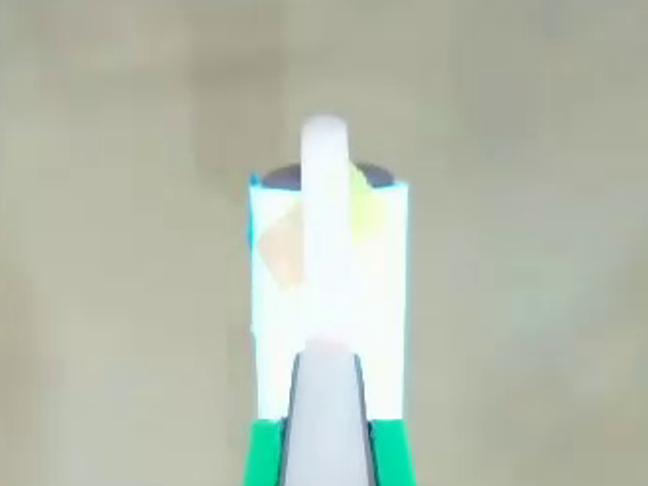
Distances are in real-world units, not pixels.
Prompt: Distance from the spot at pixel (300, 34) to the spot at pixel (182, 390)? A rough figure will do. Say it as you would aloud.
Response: twenty centimetres

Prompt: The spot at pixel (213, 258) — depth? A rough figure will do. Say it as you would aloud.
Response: thirty-eight centimetres

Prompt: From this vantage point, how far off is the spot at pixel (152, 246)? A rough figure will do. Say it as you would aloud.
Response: thirty-six centimetres

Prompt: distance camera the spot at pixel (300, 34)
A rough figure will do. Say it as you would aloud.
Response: thirty-six centimetres

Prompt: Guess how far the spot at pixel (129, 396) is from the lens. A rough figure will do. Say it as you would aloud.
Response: thirty-eight centimetres

